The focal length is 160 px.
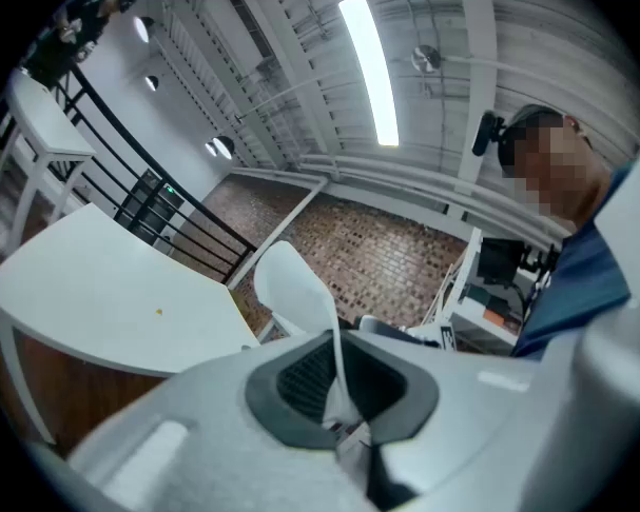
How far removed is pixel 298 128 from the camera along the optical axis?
2137mm

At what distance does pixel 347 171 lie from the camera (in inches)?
74.39

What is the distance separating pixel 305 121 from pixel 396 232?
213.5cm

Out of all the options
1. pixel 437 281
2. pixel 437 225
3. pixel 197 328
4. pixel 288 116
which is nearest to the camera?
pixel 197 328

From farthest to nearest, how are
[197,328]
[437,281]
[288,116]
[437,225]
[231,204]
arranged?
1. [231,204]
2. [288,116]
3. [437,225]
4. [437,281]
5. [197,328]

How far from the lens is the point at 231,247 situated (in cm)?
258.8

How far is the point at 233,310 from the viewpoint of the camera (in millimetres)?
678

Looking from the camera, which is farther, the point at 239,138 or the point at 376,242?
the point at 239,138

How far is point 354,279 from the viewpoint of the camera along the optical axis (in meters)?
1.513

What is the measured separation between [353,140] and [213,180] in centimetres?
500.9

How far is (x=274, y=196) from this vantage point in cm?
284.9

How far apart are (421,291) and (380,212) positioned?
3.344ft

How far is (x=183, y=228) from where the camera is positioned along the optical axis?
4.118m

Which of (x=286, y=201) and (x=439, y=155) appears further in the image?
(x=286, y=201)

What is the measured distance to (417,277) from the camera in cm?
128.8

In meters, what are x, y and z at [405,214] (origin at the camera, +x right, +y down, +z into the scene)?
(0.970, -0.474, 1.638)

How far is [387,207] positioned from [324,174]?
53.18 inches

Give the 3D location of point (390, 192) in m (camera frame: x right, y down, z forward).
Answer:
(0.924, -0.840, 1.889)

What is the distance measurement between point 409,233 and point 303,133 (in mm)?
2285

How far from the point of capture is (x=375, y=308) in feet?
4.304

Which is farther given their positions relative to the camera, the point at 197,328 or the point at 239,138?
the point at 239,138

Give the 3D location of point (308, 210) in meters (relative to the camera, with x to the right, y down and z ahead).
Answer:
(-0.172, -0.672, 2.271)

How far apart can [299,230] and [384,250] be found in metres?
1.135
